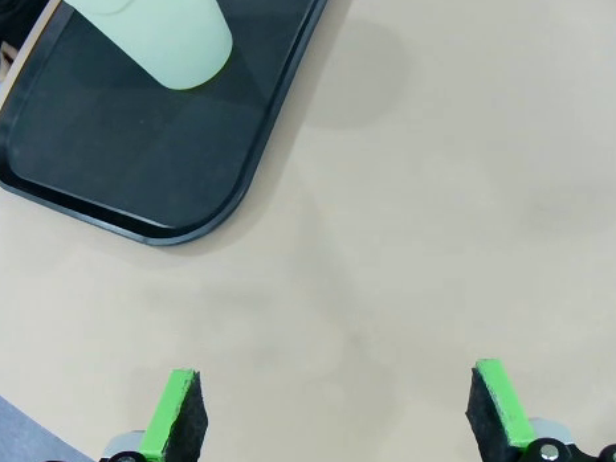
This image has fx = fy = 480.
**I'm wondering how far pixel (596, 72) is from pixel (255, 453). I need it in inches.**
13.5 inches.

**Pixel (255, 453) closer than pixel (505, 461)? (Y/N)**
N.

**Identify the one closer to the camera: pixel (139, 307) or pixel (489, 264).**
Pixel (489, 264).

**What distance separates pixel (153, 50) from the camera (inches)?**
11.2 inches.

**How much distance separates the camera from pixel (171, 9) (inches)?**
10.1 inches.

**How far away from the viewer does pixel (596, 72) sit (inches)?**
11.1 inches.

